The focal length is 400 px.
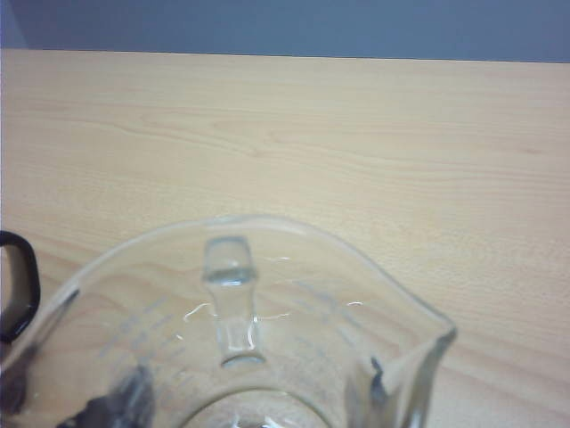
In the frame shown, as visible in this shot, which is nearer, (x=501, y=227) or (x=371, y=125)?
(x=501, y=227)

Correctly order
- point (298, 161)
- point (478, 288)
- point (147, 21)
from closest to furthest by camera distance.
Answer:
point (478, 288), point (298, 161), point (147, 21)

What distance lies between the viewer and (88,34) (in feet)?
1.726

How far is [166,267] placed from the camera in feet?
0.598

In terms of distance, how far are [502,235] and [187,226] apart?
148mm

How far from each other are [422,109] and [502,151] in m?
0.078

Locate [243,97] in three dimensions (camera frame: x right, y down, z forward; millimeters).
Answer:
(-41, -100, 354)

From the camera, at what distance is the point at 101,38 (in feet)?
1.717

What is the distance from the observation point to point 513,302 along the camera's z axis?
0.496ft

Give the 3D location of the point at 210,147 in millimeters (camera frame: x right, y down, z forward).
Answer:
(-54, -44, 277)

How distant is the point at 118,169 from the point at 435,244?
194 millimetres

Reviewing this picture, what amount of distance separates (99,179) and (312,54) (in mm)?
285

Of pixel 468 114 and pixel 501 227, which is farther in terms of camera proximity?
pixel 468 114

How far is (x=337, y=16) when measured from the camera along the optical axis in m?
0.415

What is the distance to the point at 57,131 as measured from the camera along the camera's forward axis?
316 mm

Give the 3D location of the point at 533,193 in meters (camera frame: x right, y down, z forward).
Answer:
(0.124, -0.010, 0.208)

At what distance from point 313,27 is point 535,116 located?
24.3cm

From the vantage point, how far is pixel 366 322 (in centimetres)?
14.5

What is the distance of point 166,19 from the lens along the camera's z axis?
478mm

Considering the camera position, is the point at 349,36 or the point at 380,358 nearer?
the point at 380,358

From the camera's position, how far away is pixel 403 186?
221 mm

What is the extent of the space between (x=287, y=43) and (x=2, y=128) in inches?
11.19

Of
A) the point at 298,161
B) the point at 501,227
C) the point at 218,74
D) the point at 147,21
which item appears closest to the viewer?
the point at 501,227
